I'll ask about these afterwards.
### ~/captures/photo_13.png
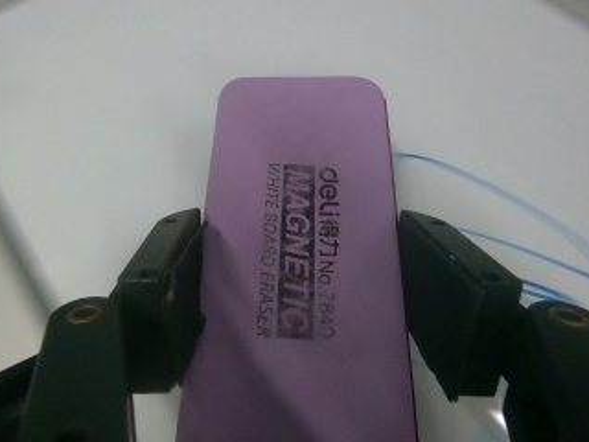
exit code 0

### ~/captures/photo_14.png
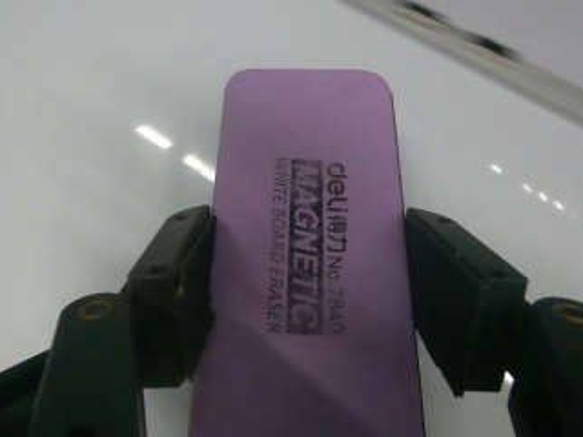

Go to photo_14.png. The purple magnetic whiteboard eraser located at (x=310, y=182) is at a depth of 9.2 cm.
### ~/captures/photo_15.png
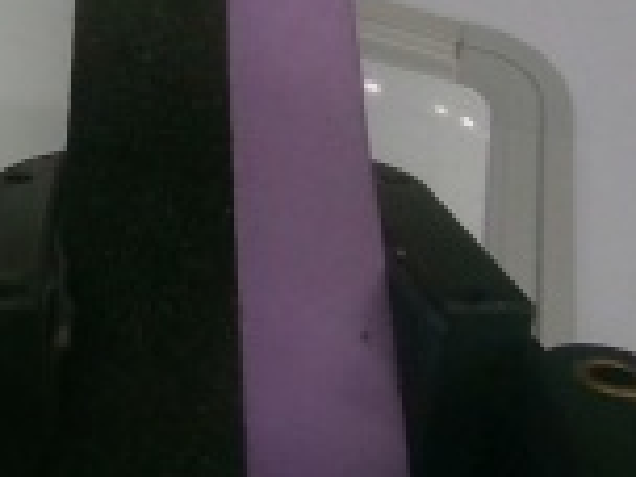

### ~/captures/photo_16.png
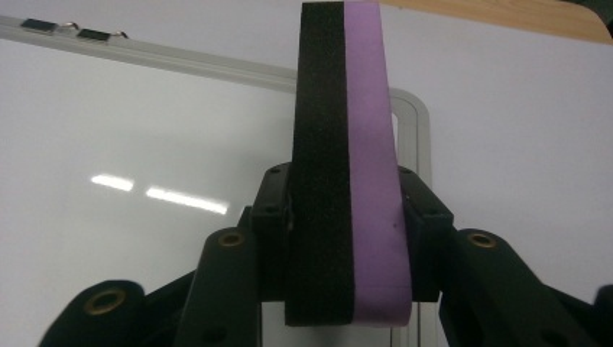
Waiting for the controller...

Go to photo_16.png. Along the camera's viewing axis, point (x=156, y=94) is 17.0 cm out.
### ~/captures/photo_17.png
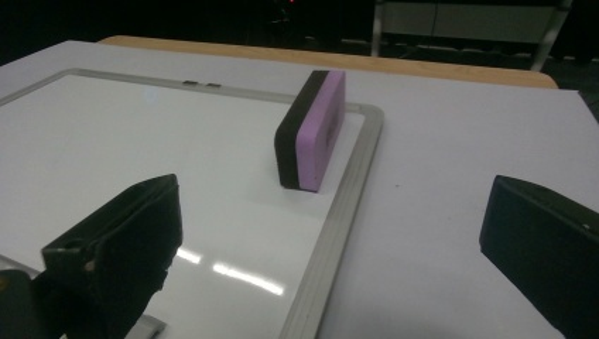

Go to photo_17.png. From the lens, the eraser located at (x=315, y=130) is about 20.3 cm away.
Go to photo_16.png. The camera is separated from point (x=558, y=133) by 19.2 cm.
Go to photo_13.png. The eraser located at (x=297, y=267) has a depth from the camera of 8.5 cm.
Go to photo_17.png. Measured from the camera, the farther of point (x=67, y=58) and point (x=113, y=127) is point (x=67, y=58).
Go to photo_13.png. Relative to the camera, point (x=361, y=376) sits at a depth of 7.8 cm.
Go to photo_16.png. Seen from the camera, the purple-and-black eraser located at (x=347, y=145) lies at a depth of 9.4 cm.
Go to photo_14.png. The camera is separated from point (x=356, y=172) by 9.4 cm.
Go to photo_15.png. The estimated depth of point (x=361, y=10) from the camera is 20.9 cm.
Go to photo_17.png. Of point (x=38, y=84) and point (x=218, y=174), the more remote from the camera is point (x=38, y=84).
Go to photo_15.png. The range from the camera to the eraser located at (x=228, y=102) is 9.5 cm.
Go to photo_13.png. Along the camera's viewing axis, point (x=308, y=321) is 8.1 cm out.
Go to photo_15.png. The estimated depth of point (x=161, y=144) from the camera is 9.1 cm.
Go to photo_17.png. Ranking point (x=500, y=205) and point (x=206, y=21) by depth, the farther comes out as point (x=206, y=21).
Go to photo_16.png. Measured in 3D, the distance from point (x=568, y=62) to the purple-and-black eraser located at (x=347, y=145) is 23.5 cm.
